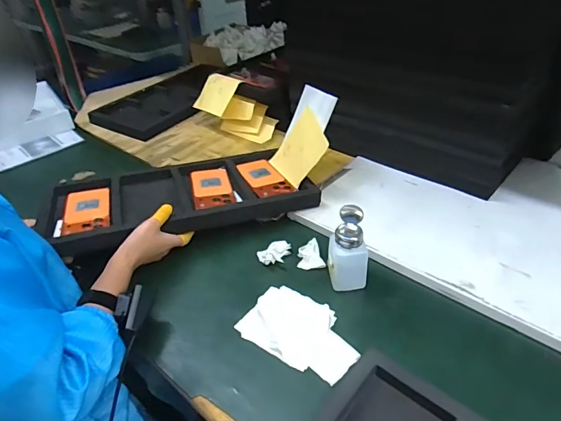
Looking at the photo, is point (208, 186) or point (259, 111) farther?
point (259, 111)

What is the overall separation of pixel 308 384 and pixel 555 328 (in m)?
0.32

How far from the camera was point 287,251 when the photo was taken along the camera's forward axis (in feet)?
2.22

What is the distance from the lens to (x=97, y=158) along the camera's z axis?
89.8 cm

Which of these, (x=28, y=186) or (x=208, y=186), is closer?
(x=208, y=186)

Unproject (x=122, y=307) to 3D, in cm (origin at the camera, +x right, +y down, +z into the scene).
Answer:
(-20.6, 12.6, 53.4)

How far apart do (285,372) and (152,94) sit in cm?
88.0

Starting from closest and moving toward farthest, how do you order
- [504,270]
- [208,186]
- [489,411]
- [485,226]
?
[489,411] < [504,270] < [485,226] < [208,186]

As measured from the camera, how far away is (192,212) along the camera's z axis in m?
0.68

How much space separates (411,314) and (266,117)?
0.56 meters

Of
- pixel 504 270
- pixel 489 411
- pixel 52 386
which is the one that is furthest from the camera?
pixel 504 270

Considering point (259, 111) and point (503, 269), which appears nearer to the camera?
point (503, 269)

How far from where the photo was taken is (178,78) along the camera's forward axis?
1.20 meters

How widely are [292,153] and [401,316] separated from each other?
364 millimetres

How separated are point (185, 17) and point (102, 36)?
503mm

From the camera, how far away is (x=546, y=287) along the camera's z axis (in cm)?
57.5

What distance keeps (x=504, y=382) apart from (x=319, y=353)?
22.8cm

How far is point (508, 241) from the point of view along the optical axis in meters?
0.65

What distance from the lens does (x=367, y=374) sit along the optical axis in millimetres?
489

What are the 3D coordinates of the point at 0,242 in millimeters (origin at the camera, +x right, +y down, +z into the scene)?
(-273, 31, 396)

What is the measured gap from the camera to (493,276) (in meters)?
0.60

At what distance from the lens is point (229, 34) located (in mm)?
1239

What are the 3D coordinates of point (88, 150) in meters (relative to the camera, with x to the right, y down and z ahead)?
(-0.433, -0.134, 0.918)
